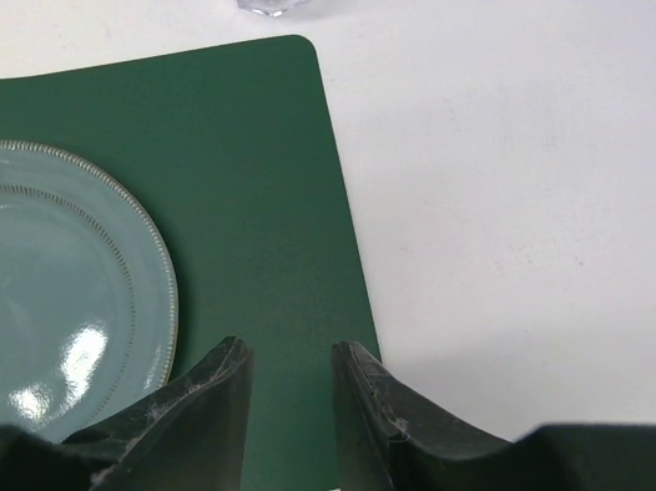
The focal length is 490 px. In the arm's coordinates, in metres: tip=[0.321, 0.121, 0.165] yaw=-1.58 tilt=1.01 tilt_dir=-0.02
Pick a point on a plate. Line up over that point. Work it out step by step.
Plate: pixel (40, 287)
Going straight down, the gripper lands at: (288, 356)
Gap right in the image ≈ -0.151 m
Gap up in the image ≈ 0.041 m
Image right, in the arm's axes = (cos(yaw), sin(yaw)) = (cos(-1.58), sin(-1.58)) = (-0.009, -1.000)
Image up, in the arm's axes = (-sin(yaw), cos(yaw)) = (1.000, -0.009)
Move = gap right * image right + gap up * image up = -0.151 * (-0.009, -1.000) + 0.041 * (1.000, -0.009) = (0.042, 0.151) m
Goal = tip + move = (0.321, 0.121) + (0.042, 0.151) = (0.363, 0.272) m
Length of the move = sqrt(0.042^2 + 0.151^2) = 0.157 m
Lined up before moving (within 0.02 m)? 0.157 >= 0.02, so no
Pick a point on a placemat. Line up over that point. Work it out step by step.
Placemat: pixel (217, 135)
Going straight down, the gripper lands at: (288, 356)
Gap right in the image ≈ -0.048 m
Gap up in the image ≈ 0.145 m
Image right, in the arm's axes = (cos(yaw), sin(yaw)) = (cos(-1.58), sin(-1.58)) = (-0.009, -1.000)
Image up, in the arm's axes = (-sin(yaw), cos(yaw)) = (1.000, -0.009)
Move = gap right * image right + gap up * image up = -0.048 * (-0.009, -1.000) + 0.145 * (1.000, -0.009) = (0.145, 0.047) m
Goal = tip + move = (0.321, 0.121) + (0.145, 0.047) = (0.466, 0.168) m
Length of the move = sqrt(0.145^2 + 0.047^2) = 0.152 m
Lined up before moving (within 0.02 m)? 0.152 >= 0.02, so no
